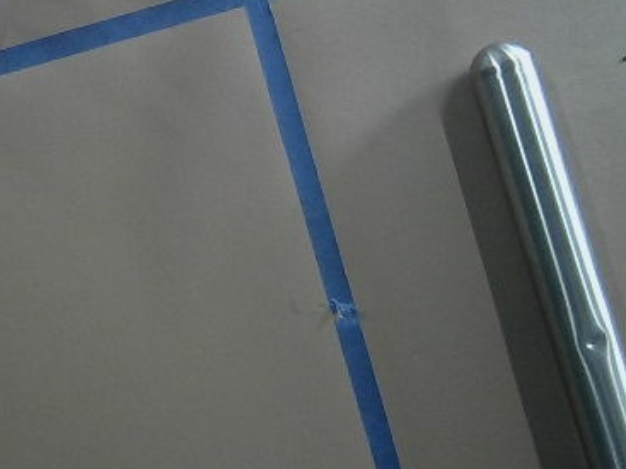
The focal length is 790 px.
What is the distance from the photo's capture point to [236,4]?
1.015 feet

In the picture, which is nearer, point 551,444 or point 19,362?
point 19,362

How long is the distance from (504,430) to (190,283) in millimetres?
139

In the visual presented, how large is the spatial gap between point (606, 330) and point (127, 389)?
0.19 m

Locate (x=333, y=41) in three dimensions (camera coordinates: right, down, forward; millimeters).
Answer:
(8, -77, 315)

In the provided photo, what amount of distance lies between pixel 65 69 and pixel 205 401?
14.4 cm

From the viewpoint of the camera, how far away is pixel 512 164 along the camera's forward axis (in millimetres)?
313

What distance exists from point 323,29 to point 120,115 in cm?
8.8

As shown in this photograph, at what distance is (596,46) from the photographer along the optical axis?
32.7 centimetres

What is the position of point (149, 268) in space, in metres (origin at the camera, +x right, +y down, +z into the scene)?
(-0.065, 0.014, 0.314)

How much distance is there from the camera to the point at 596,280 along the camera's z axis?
0.32 meters

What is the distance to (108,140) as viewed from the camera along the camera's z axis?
0.31 m

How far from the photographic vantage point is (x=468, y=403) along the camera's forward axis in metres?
0.33

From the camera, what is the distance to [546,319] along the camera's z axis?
32.4 cm

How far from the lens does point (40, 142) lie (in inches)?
12.02

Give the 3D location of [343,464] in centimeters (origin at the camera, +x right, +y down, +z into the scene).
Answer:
(1.2, 9.2, 33.0)

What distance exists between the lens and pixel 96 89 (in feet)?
1.00

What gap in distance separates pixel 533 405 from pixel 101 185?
0.20 m

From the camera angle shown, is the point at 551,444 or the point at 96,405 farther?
the point at 551,444

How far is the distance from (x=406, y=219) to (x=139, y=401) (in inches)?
5.11
